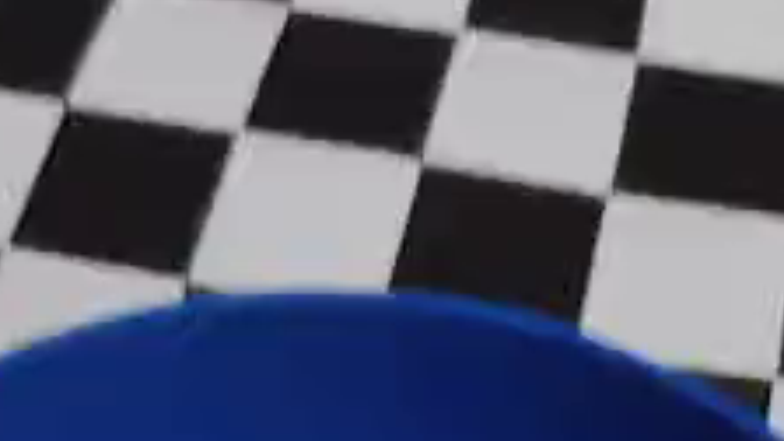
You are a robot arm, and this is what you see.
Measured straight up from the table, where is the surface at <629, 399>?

35 millimetres

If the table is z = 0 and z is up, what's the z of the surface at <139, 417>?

25 millimetres

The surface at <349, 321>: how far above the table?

36 millimetres

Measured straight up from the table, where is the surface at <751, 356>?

0 millimetres

